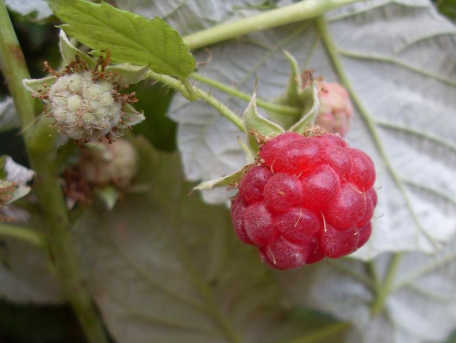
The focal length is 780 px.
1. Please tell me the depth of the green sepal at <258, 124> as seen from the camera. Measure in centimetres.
~9.8 centimetres
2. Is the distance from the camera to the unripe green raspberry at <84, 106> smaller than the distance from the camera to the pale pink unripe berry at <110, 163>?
Yes
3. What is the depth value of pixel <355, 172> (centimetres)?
~9.3 centimetres
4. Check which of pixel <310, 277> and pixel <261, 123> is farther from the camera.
Pixel <310, 277>
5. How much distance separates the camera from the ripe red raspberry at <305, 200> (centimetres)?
~9.2 centimetres
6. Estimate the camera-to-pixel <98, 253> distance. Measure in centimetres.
~13.5 centimetres
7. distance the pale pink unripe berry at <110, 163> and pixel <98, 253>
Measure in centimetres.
~2.0 centimetres
